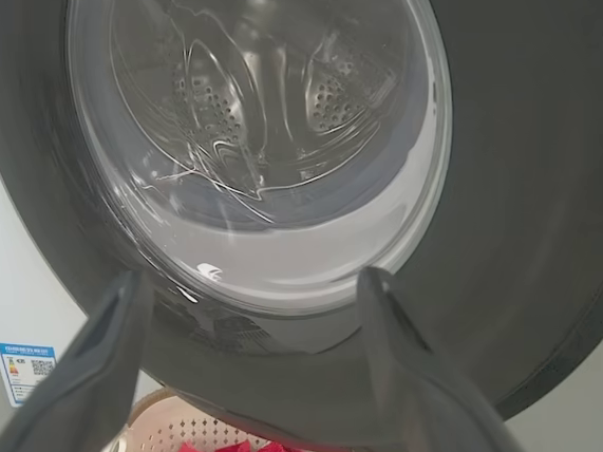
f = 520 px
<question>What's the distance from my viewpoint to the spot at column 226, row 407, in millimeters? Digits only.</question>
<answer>387</answer>
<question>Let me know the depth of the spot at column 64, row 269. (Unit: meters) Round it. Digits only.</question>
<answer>0.44</answer>
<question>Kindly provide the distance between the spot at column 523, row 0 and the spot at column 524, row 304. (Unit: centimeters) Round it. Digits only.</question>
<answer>13</answer>
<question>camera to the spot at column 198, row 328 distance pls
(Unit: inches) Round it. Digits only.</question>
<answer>16</answer>
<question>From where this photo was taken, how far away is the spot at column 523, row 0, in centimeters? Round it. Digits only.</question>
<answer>20</answer>
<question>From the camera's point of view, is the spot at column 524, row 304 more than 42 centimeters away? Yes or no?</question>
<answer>No.</answer>
